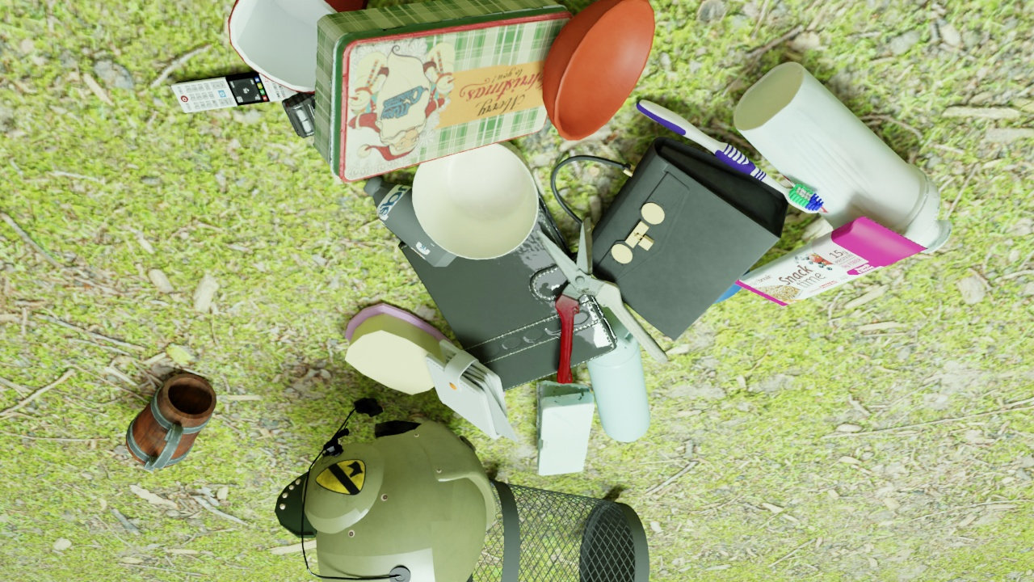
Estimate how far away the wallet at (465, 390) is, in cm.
82.6
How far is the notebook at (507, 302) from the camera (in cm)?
78.6
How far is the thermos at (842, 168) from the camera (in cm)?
67.8
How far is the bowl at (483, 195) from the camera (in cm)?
68.4
